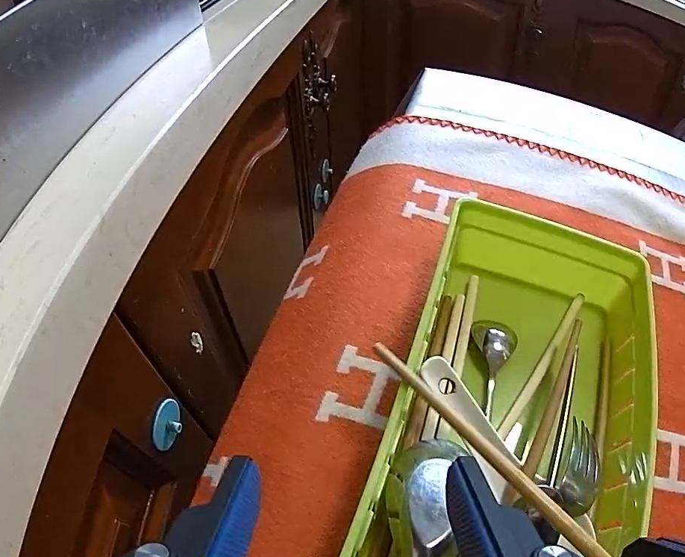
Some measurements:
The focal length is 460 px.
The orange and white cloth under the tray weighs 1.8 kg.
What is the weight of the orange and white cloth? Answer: 1.8 kg
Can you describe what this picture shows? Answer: A gripper's dark and blue fingers reach toward a green tray of spoons, a fork and chopsticks on an orange cloth with white H shapes, beside dark wooden cabinets.
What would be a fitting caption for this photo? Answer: A green tray of cutlery and chopsticks rests on an orange and white cloth in a kitchen.
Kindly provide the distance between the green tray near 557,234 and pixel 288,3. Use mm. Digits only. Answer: 294
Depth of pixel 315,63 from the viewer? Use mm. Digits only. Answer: 521
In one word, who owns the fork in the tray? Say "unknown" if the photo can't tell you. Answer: Unknown
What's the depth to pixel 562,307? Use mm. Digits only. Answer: 252
